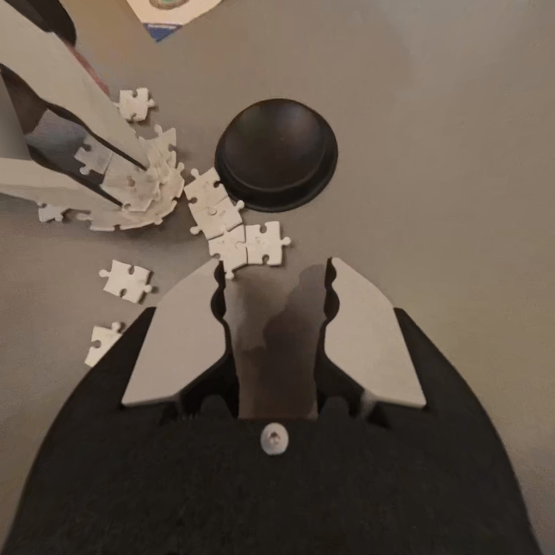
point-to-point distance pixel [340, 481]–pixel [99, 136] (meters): 0.157
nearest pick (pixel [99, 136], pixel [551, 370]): pixel [99, 136]
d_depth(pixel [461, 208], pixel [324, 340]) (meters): 0.078
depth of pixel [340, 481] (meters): 0.043
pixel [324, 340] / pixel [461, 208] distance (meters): 0.147
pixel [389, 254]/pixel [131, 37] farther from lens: pixel [131, 37]
